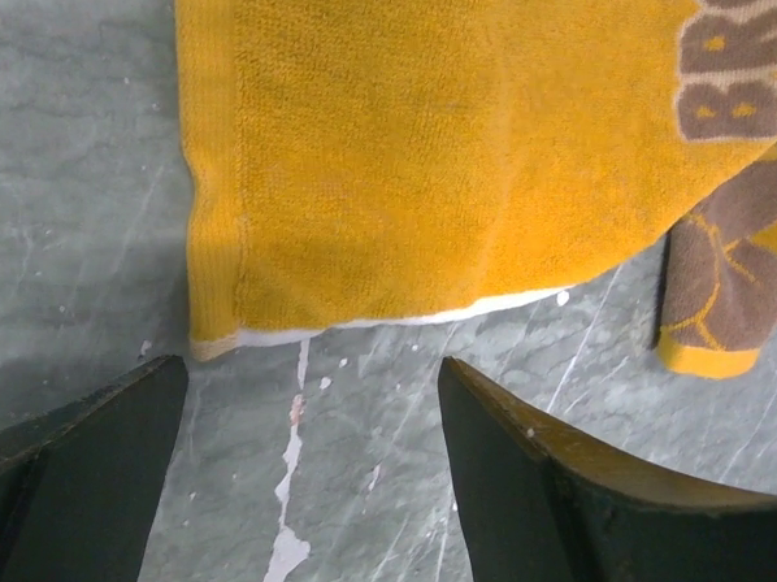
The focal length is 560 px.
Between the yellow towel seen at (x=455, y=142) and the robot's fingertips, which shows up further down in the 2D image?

the robot's fingertips

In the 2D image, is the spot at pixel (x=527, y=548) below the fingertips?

yes

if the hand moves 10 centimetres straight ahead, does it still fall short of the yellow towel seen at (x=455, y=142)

no

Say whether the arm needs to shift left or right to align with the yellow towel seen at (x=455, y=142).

right

